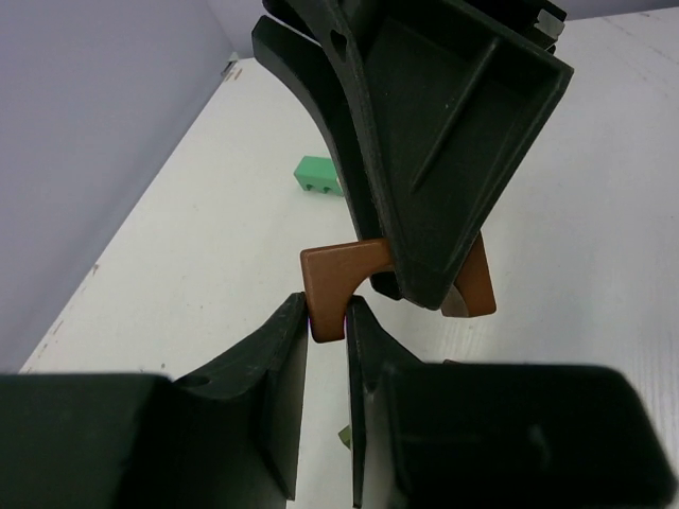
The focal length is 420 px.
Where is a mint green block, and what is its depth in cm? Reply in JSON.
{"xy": [314, 174], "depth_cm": 47.0}
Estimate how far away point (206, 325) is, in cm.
43.9
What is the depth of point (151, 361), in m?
0.435
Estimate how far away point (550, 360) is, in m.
0.313
